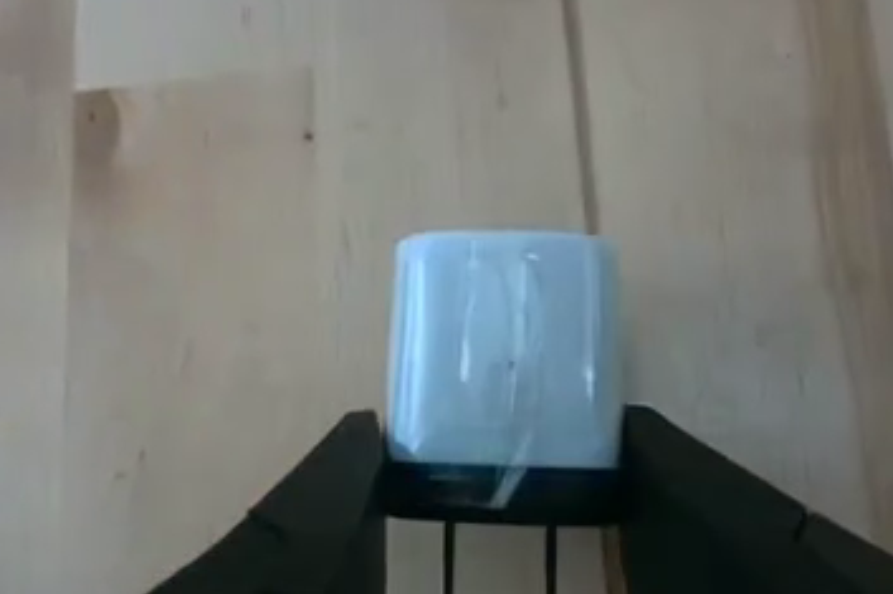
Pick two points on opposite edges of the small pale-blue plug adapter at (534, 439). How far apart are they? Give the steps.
True size ≈ 2.6 cm
Endpoints: (385, 428), (622, 446)
Size in pixels = √((622 − 385)² + (446 − 428)²) = 238 px
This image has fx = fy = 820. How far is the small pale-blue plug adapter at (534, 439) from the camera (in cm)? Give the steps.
Depth = focal length × true size ÷ size in pixels = 820 × 2.6 ÷ 238 = 9.0 cm
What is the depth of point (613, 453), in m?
0.088
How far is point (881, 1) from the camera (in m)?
0.122
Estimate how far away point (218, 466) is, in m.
0.124
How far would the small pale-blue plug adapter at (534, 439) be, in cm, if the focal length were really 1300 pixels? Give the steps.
Depth = focal length × true size ÷ size in pixels = 1300 × 2.6 ÷ 238 = 14.2 cm
